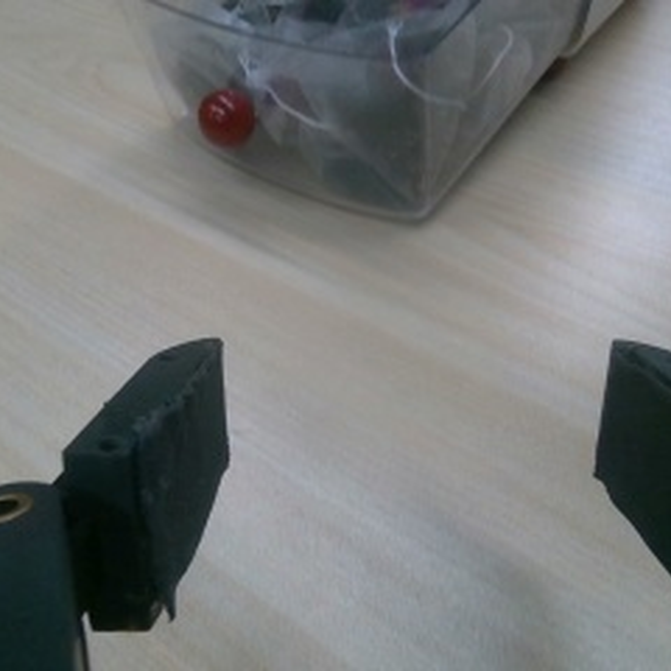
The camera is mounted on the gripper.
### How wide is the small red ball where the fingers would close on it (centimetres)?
roughly 1.7cm

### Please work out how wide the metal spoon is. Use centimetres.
I'd need a view that shows the metal spoon, and this one doesn't.

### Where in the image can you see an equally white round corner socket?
I don't see an equally white round corner socket.

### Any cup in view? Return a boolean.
False

